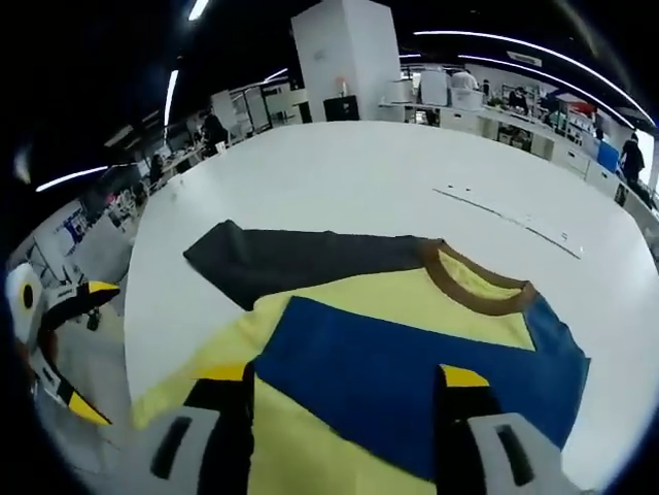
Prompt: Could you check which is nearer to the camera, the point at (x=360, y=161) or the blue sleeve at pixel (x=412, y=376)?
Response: Pretty sure it's the blue sleeve at pixel (x=412, y=376).

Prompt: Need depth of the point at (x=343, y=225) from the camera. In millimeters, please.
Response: That's 304 millimeters.

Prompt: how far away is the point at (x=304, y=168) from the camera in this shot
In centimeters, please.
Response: It's 50.5 centimeters away.

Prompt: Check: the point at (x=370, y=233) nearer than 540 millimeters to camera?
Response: Yes

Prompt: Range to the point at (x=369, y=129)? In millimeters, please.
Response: Depth: 731 millimeters.

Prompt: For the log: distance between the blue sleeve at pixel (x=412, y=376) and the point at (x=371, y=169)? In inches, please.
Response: About 16.0 inches apart.

